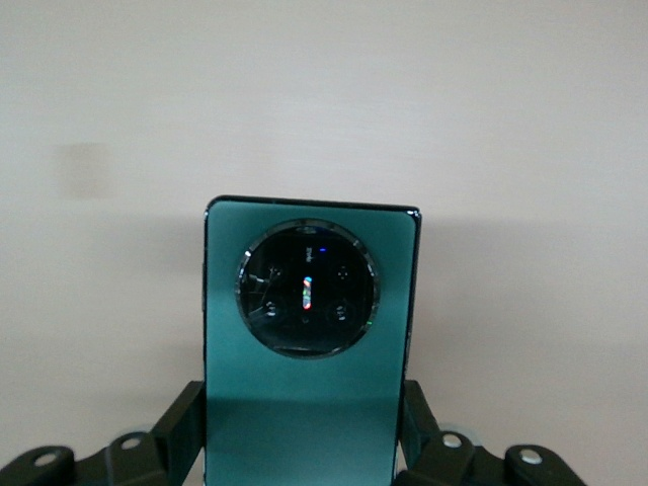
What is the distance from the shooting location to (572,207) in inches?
8.40

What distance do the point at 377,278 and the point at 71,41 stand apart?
20.2 cm

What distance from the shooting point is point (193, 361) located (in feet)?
0.748

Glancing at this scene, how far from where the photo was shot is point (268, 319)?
12.8cm

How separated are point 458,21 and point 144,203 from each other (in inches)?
7.50

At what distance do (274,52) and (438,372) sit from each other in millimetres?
198

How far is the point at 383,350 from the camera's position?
0.133m

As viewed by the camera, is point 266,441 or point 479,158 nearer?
point 266,441

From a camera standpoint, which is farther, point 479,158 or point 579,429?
point 579,429

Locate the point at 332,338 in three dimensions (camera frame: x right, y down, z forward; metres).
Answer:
(0.002, 0.030, 0.129)

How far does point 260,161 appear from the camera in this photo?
0.689ft

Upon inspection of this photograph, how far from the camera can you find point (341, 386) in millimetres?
135

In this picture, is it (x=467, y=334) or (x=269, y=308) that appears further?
(x=467, y=334)

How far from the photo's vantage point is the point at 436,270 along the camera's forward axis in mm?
219

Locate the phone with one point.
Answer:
[390,343]

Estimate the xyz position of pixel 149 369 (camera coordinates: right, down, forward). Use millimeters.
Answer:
(-104, 71, 229)

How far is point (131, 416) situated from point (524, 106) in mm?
284

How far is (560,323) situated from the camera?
0.224 metres
